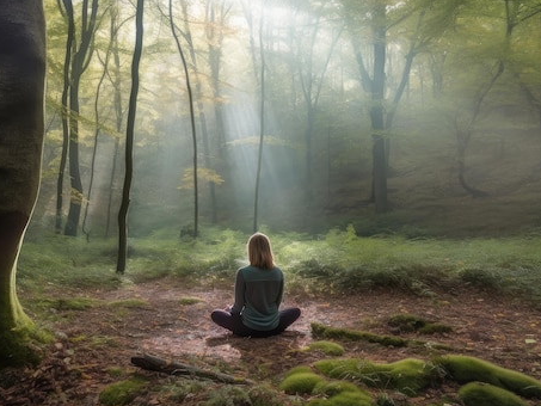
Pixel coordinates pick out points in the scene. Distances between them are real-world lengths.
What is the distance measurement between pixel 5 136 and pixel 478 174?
2261cm

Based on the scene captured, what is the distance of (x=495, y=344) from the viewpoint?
474 centimetres

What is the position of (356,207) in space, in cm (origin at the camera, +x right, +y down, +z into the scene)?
(463, 24, 2118)

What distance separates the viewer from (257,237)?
5201 millimetres

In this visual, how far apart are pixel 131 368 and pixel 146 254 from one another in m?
11.3

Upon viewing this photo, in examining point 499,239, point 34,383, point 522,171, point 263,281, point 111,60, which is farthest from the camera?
point 111,60

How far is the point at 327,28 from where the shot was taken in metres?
20.1

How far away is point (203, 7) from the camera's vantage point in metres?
24.8

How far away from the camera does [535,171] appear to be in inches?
802

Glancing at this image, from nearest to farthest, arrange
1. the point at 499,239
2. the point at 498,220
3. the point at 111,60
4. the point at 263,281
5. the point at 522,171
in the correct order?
the point at 263,281 → the point at 499,239 → the point at 498,220 → the point at 522,171 → the point at 111,60

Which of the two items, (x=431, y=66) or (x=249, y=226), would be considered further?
(x=431, y=66)

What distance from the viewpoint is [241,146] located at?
98.0 feet

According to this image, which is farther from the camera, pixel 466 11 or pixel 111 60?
pixel 111 60

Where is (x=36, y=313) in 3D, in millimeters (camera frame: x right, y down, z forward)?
(-3398, 1603, 5307)

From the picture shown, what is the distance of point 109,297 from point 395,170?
20.4 metres

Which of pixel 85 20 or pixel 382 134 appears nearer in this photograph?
pixel 85 20

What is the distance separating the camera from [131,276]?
1066 cm

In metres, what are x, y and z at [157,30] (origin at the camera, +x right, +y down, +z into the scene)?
(-6.74, -10.20, 22.31)

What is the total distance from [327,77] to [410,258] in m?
22.9

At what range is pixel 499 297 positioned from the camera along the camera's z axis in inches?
282

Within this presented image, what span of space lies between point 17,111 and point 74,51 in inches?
559

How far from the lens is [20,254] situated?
9871 millimetres

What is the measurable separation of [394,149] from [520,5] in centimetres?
1301
